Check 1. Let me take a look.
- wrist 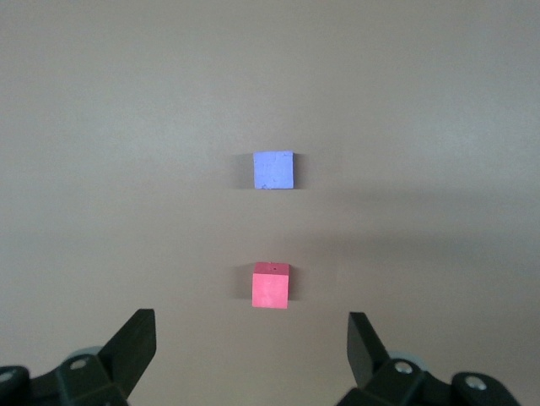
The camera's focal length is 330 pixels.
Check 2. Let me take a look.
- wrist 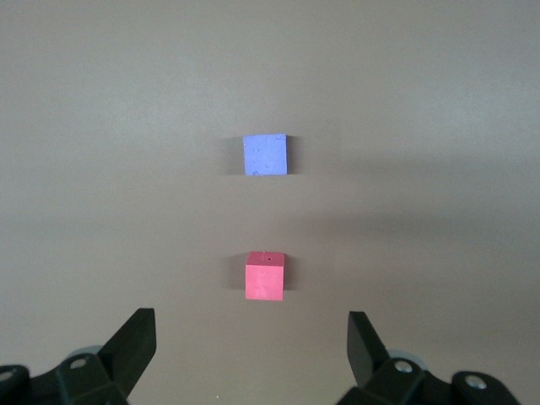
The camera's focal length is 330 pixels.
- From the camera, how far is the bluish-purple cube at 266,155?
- 0.477m.
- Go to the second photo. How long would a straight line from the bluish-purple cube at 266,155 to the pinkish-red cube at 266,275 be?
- 0.188m.
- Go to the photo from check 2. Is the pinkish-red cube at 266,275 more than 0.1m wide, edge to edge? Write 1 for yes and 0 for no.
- 0
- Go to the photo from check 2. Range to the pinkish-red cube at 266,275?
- 0.519m.
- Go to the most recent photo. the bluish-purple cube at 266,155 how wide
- 0.063m.
